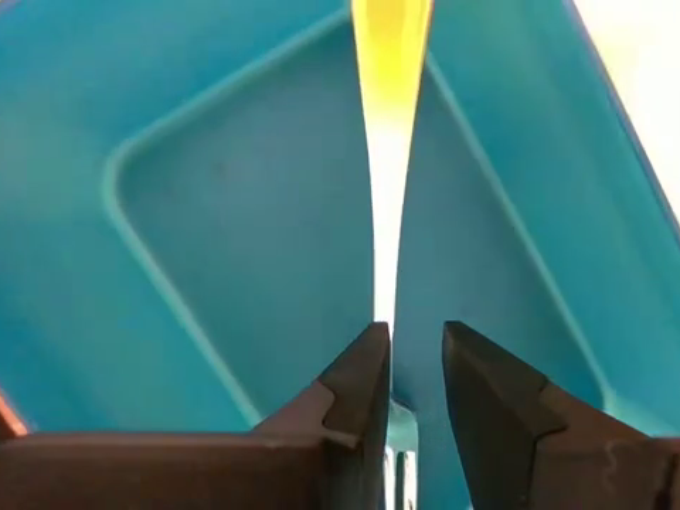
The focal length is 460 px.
The orange-handled fork @ (388, 128) from the spot at (514, 325), distance, in centimeters? Reply in plain English.
Around 8.8cm.
The spot at (68, 163) from the spot at (279, 404), distance, in centimeters? Reply in plain English.
Around 10.2cm.
The spot at (143, 201) from the spot at (97, 139), distance, in centimeters? Reply in plain English.
Around 2.2cm.
The spot at (638, 412) from the spot at (570, 248), distance, in centimeters? Reply in plain English.
Around 6.4cm.
What's the depth of the orange-handled fork @ (388, 128) in this frame, in centimeters? Reply in plain English.
I'd estimate 10.0cm.
Let me know the depth of the spot at (279, 404). Answer in centimeters. Reply in plain English.
Approximately 15.8cm.
